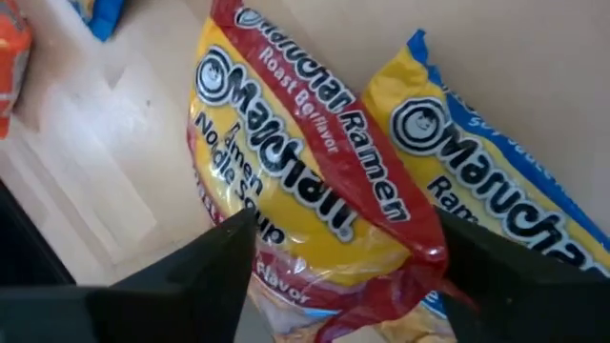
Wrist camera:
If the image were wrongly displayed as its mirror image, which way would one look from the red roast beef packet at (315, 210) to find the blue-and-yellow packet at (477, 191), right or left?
Left.
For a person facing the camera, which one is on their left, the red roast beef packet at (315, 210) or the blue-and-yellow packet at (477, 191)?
The blue-and-yellow packet.
